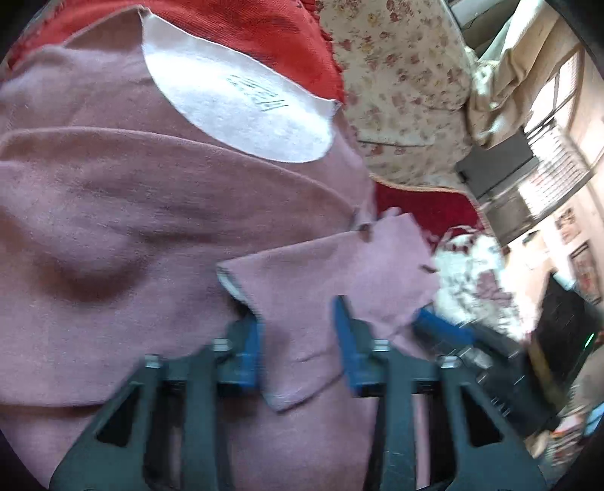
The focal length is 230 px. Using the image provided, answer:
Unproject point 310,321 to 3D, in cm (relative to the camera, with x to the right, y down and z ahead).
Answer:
(0.6, 4.5, 13.6)

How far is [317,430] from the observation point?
0.327 ft

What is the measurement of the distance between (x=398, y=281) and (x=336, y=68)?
0.238 metres

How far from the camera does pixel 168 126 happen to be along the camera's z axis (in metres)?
0.090

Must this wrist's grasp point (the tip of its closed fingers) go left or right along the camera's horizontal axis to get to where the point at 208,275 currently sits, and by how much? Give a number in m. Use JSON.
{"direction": "left", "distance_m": 0.045}

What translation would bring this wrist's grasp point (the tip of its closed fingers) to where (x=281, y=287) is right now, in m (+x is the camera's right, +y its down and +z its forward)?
(-0.010, -0.012, 0.000)

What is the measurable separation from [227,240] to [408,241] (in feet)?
0.742

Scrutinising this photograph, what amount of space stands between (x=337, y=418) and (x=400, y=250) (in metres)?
0.189

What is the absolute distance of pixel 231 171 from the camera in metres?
0.116

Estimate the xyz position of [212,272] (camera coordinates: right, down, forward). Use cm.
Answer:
(-4.3, 1.3, 11.0)

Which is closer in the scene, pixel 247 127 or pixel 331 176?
pixel 247 127

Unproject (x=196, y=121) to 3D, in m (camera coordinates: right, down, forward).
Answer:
(-0.054, -0.065, 0.100)

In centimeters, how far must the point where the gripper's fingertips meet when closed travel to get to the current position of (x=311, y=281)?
2.4

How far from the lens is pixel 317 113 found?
17.6 cm

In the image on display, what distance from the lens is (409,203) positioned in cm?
40.0

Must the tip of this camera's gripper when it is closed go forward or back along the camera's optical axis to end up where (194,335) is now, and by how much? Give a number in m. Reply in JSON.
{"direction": "back", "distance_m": 0.036}

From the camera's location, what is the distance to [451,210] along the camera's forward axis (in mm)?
452

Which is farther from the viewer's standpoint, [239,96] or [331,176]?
[331,176]

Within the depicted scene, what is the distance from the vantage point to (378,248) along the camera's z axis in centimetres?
22.1

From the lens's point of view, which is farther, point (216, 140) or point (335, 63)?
point (335, 63)

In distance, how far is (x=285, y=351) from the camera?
0.382 feet

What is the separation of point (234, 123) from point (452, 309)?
39.5 centimetres

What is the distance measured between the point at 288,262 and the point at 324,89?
171 millimetres

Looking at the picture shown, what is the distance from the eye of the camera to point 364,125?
1.129 ft

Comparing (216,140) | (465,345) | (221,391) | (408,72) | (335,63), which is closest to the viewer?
(221,391)

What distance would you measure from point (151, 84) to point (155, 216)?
7.3cm

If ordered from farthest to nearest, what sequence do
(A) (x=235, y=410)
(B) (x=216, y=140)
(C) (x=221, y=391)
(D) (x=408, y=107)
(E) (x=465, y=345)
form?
(D) (x=408, y=107)
(E) (x=465, y=345)
(B) (x=216, y=140)
(A) (x=235, y=410)
(C) (x=221, y=391)
